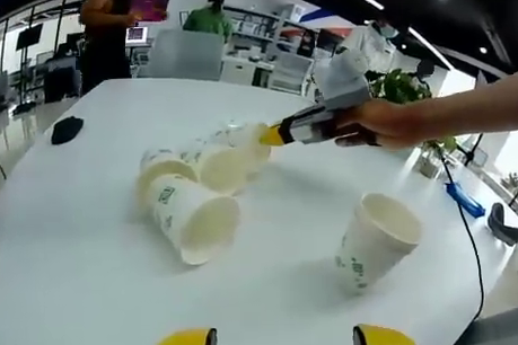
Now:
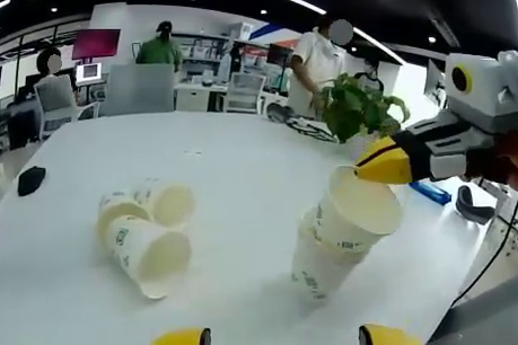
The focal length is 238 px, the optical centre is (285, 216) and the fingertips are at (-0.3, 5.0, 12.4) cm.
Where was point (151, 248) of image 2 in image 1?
[198, 212]
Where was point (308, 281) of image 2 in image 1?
[356, 267]
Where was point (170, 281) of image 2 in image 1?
[214, 248]
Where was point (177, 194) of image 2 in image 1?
[230, 159]
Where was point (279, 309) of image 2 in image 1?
[320, 292]
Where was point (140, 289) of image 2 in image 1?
[179, 253]
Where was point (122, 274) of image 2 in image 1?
[159, 234]
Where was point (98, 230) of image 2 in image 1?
[138, 186]
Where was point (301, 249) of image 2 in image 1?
[352, 237]
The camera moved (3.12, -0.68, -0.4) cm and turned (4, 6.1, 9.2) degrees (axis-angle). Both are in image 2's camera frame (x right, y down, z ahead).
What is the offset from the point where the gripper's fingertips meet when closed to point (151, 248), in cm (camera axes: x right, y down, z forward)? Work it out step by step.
Match in image 1: (198, 212)
Lens distortion: too large to triangulate
Estimated depth ≈ 18.9 cm
Right of the camera ≈ -12.1 cm
Down from the camera ≈ 2.9 cm
Offset = (right, down, depth) − fingertips = (-12.1, 2.9, 18.9) − (-0.3, 5.0, 12.4) = (-11.8, -2.1, 6.5) cm
Would the fingertips close on that exact spot? no
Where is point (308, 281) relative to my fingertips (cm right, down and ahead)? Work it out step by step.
Match in image 1: (356, 267)
Lens distortion: too large to triangulate
Estimated depth ≈ 23.3 cm
Right of the camera ≈ 2.4 cm
Down from the camera ≈ 6.5 cm
Offset = (right, down, depth) − fingertips = (2.4, 6.5, 23.3) − (-0.3, 5.0, 12.4) = (2.7, 1.5, 10.9) cm
Would the fingertips close on that exact spot? no
